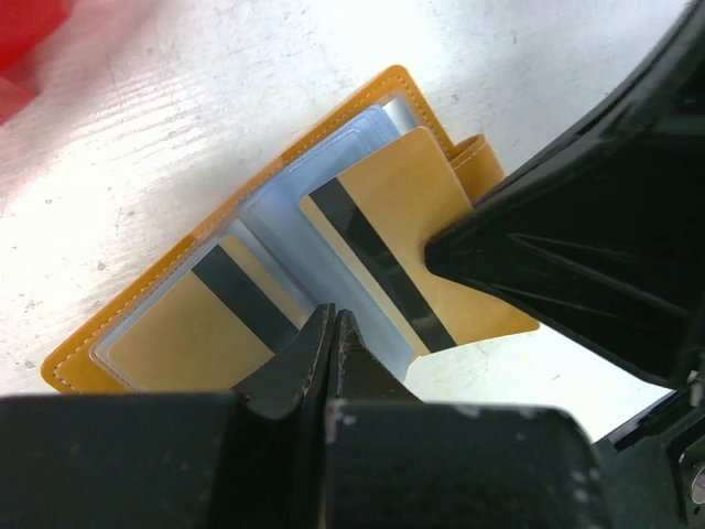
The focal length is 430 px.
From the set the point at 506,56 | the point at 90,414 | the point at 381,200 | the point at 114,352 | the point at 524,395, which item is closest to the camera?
the point at 90,414

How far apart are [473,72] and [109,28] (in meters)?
0.13

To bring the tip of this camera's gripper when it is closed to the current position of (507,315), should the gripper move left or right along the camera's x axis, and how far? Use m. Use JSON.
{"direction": "right", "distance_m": 0.062}

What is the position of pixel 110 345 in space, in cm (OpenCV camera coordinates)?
(-6.7, 2.1, 12.0)

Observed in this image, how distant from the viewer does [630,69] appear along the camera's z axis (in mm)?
204

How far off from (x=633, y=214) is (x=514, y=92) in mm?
110

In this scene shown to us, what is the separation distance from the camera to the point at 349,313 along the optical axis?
0.450 ft

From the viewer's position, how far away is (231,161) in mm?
151

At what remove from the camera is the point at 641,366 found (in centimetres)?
10.6

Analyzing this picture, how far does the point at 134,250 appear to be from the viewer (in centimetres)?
14.6

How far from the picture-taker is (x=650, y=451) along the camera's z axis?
0.883 ft

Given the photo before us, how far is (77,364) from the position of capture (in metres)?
0.14

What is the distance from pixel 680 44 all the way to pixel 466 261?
78mm

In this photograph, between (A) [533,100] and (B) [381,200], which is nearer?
(B) [381,200]

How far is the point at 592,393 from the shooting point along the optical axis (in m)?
0.24

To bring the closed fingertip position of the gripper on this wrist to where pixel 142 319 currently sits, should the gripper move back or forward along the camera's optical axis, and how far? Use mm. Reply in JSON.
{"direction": "back", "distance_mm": 27}

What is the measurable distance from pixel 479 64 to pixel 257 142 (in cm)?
9.8

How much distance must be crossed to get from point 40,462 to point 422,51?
0.18 metres

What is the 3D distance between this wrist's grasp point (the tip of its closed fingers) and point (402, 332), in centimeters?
3.3

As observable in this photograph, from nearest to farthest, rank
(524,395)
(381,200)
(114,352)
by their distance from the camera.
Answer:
1. (114,352)
2. (381,200)
3. (524,395)

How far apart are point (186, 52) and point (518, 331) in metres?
0.15

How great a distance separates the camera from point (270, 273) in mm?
141

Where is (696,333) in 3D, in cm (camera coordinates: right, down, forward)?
(7.5, 1.4, 9.3)

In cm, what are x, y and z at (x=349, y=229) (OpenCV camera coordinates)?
(0.0, -1.4, 14.9)

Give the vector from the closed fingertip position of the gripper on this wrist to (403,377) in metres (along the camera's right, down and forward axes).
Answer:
(0.027, 0.026, 0.025)

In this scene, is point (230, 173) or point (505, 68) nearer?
point (230, 173)
